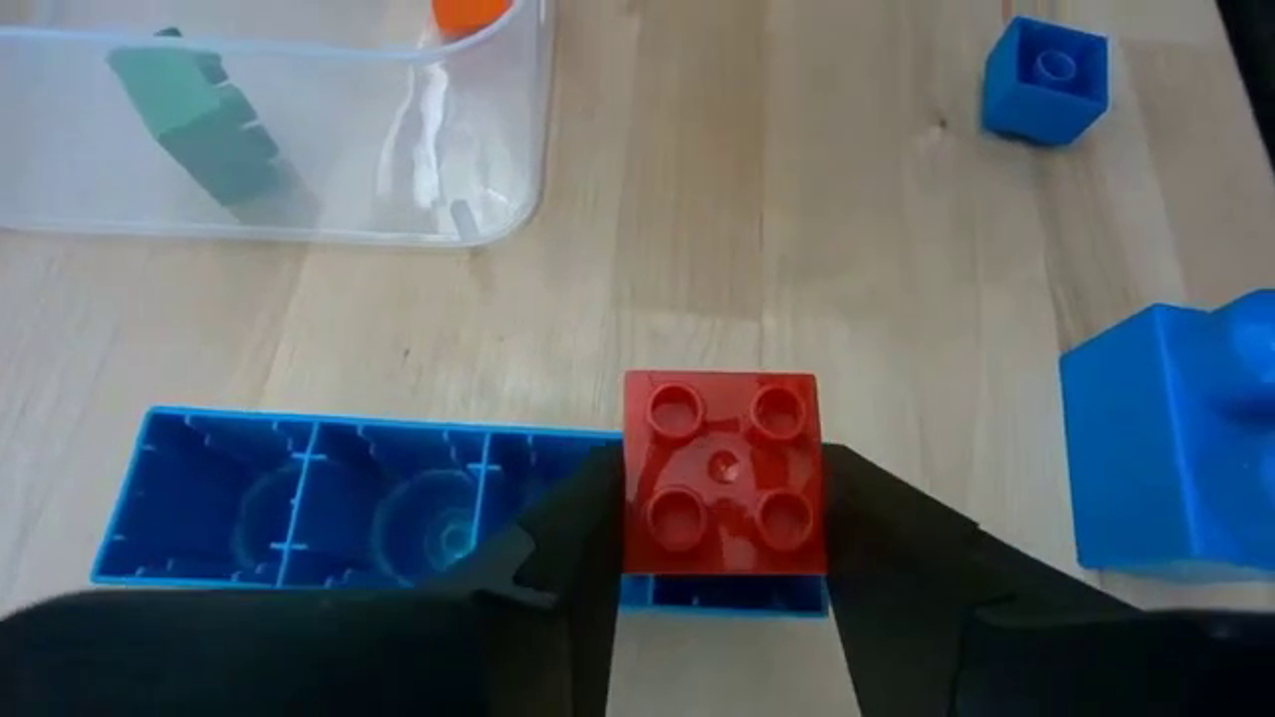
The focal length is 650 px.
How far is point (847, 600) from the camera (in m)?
0.086
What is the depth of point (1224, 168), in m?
0.230
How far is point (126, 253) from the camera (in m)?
0.195
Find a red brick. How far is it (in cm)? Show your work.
Location: (722, 484)
Edge pixels: (725, 373), (725, 574)
Span in pixels = 574 - 373 = 201 px
Real span ≈ 3.1 cm
Distance = focal length · real span / span in pixels = 650 · 3.1 / 201 = 10.0 cm
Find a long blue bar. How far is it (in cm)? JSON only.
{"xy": [361, 500], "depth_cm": 13.3}
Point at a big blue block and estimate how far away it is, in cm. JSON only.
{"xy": [1176, 459], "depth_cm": 14.8}
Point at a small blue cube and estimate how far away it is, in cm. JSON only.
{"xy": [1046, 82], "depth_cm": 21.3}
